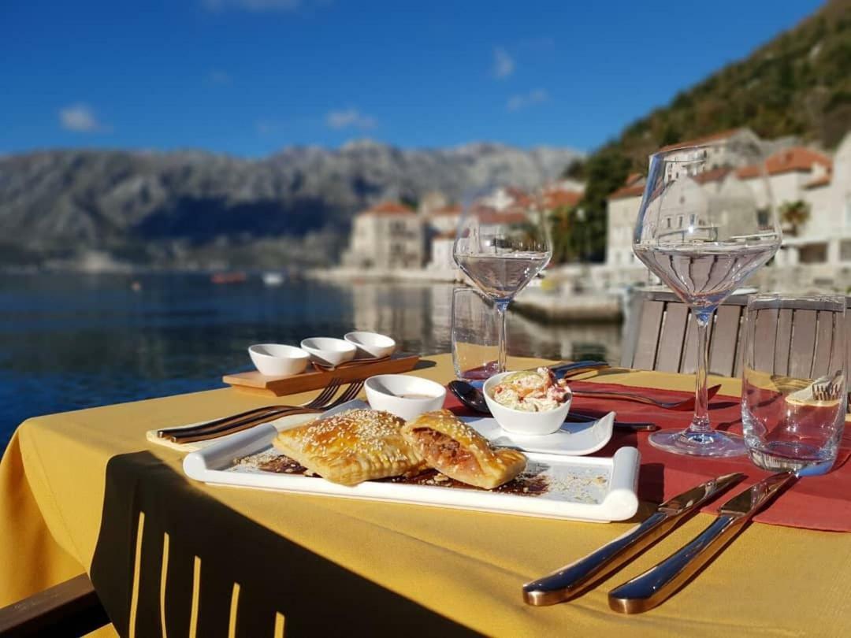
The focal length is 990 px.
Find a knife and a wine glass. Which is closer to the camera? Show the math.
Knife: pixel (622, 545), depth ≈ 53.6 cm
Wine glass: pixel (706, 249), depth ≈ 75.2 cm
Depths: 53.6 < 75.2
Closer: knife
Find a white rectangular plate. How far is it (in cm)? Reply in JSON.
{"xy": [540, 481], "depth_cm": 63.9}
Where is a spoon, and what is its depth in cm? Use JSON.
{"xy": [575, 417], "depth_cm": 82.0}
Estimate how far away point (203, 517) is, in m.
0.64
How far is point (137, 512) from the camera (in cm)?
69.9
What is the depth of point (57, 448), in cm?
80.8
